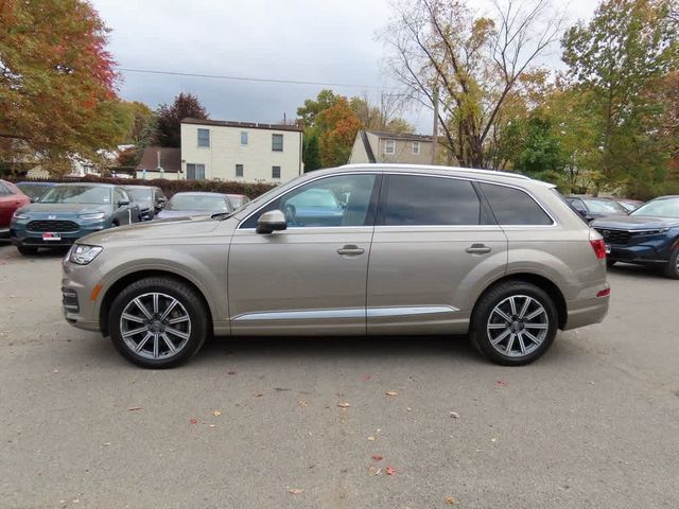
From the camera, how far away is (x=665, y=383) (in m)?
4.18

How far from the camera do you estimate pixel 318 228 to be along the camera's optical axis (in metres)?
4.19

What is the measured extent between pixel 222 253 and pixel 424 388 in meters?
2.03

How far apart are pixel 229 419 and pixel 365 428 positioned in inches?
37.4

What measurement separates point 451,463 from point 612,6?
29.4 metres

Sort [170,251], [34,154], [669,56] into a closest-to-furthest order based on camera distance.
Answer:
[170,251] < [34,154] < [669,56]

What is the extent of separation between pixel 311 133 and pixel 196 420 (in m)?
59.8

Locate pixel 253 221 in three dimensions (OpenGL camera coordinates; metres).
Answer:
(-0.76, 0.29, -4.20)

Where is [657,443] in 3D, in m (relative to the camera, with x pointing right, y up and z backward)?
(2.09, -1.25, -3.16)

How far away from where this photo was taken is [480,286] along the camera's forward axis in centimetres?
429

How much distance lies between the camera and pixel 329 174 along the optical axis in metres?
4.31

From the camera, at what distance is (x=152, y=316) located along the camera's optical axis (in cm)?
413

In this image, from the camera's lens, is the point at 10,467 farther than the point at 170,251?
No

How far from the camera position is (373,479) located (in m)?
2.73

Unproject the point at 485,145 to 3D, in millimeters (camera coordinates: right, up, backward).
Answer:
(8498, 6335, -27953)

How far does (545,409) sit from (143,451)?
2.83m

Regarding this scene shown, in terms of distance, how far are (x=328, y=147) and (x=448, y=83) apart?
36.9 meters

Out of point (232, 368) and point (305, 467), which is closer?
point (305, 467)

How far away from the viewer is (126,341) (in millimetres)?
4156

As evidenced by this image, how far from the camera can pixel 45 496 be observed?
2521 millimetres

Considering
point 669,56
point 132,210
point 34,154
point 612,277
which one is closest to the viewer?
point 612,277

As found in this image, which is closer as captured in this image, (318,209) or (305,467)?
(305,467)

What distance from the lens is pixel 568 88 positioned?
26.5 m
